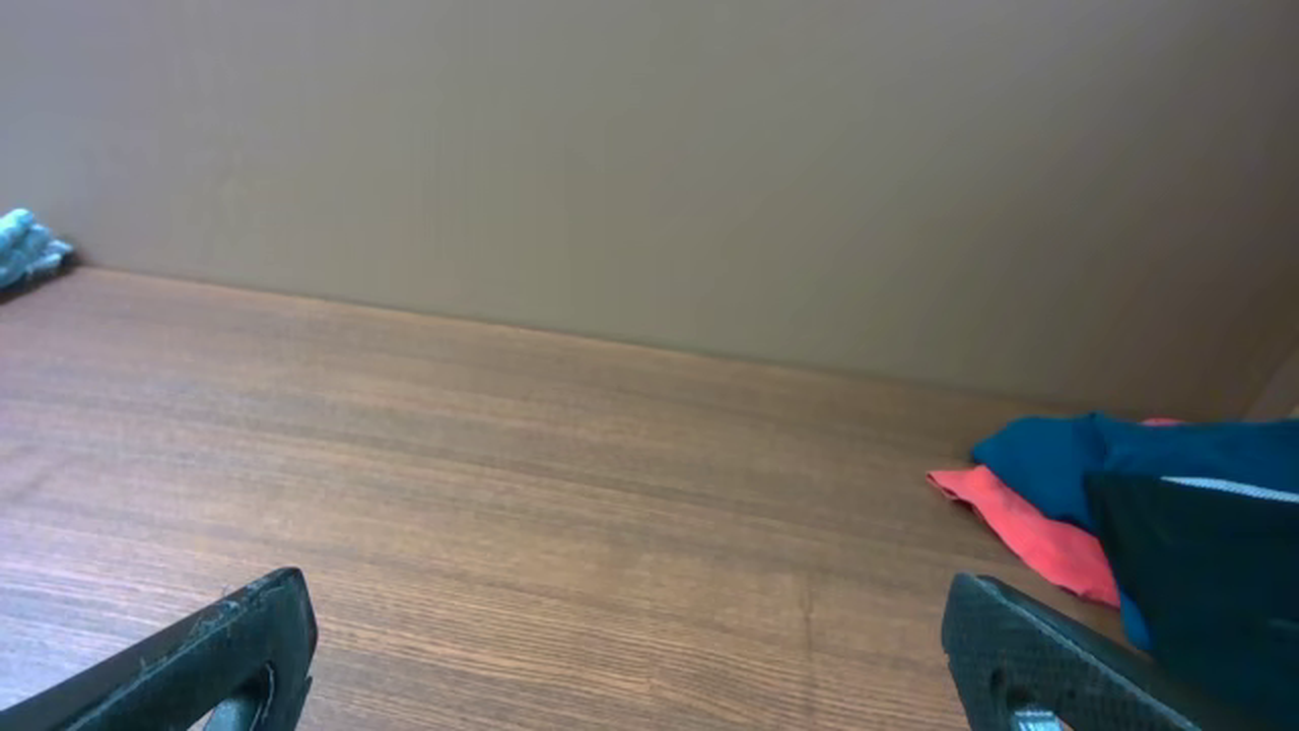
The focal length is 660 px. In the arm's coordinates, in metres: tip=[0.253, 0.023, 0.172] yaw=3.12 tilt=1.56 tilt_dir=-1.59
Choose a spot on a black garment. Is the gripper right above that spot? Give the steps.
Black garment: at (1202, 545)
Going straight down, the gripper lands: below the image
Offset right in the image ≈ 0.312 m
Offset up in the image ≈ 0.205 m
Image right, in the arm's axes = (cos(yaw), sin(yaw)) = (cos(3.12), sin(3.12)) = (-1.000, 0.022)
Image up, in the arm's axes = (-sin(yaw), cos(yaw)) = (-0.022, -1.000)
Move = offset right · image right + offset up · image up = 0.312 · (-1.000, 0.022) + 0.205 · (-0.022, -1.000) = (-0.317, -0.198) m
New position = tip + move = (0.253, 0.023) + (-0.317, -0.198) = (-0.064, -0.175) m
Length of the move = √((-0.317)² + (-0.198)²) = 0.374 m
Lined up (within 0.02 m)? 0.374 ≥ 0.02, so no
